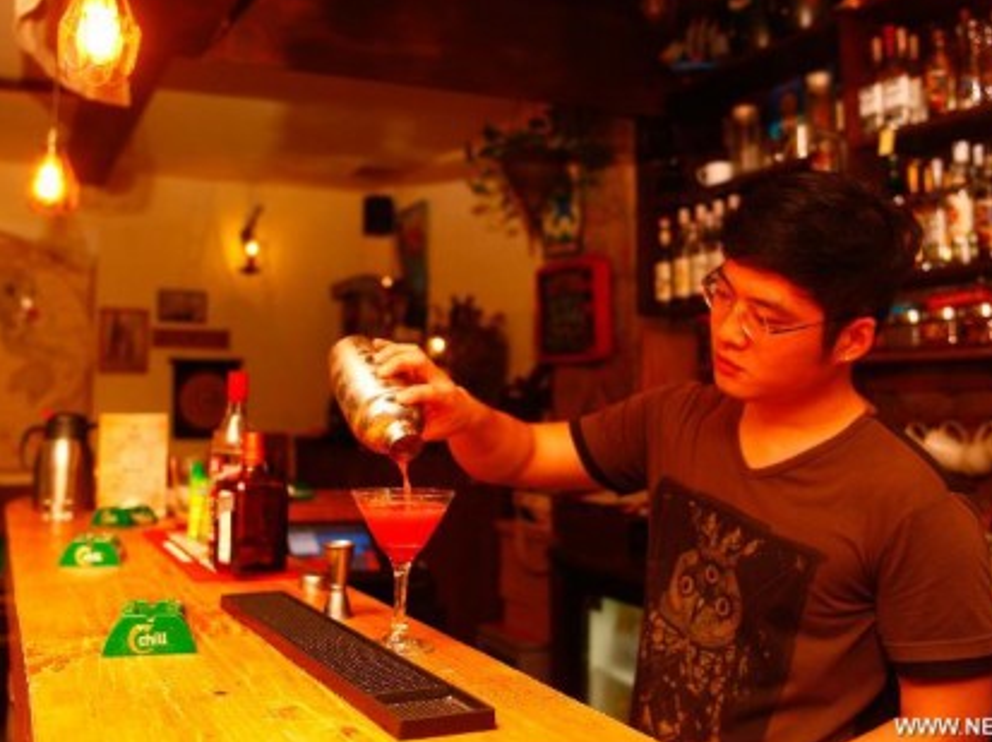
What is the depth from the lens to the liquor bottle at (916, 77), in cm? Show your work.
Edges: (915, 32), (915, 123)
True size parallel to the image plane ≈ 26.4 cm
Size in the image = 123 - 32 = 91 px
Focal length ≈ 1020 px
Distance from the camera = focal length * true size / size in the image = 1020 * 26.4 / 91 = 295.9 cm
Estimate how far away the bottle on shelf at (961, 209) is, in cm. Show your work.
Edges: (955, 143), (965, 263)
True size parallel to the image plane ≈ 33.5 cm
Size in the image = sqrt((965 - 955)^2 + (263 - 143)^2) = 120 px
Distance from the camera = focal length * true size / size in the image = 1020 * 33.5 / 120 = 284.8 cm
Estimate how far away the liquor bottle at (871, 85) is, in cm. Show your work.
Edges: (871, 36), (872, 132)
True size parallel to the image plane ≈ 29.0 cm
Size in the image = sqrt((872 - 871)^2 + (132 - 36)^2) = 96 px
Distance from the camera = focal length * true size / size in the image = 1020 * 29.0 / 96 = 308.1 cm
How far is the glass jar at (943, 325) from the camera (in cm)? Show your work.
Edges: (941, 305), (941, 346)
True size parallel to the image plane ≈ 11.6 cm
Size in the image = 346 - 305 = 41 px
Distance from the camera = focal length * true size / size in the image = 1020 * 11.6 / 41 = 288.6 cm
